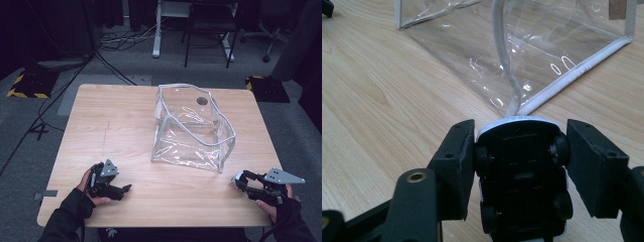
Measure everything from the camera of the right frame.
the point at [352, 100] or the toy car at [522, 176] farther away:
the point at [352, 100]
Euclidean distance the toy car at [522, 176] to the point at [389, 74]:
216 mm
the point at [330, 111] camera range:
219 mm
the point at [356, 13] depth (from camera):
390 mm
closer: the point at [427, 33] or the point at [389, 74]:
the point at [389, 74]
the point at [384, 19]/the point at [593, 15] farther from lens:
the point at [384, 19]
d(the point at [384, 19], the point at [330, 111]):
206 mm
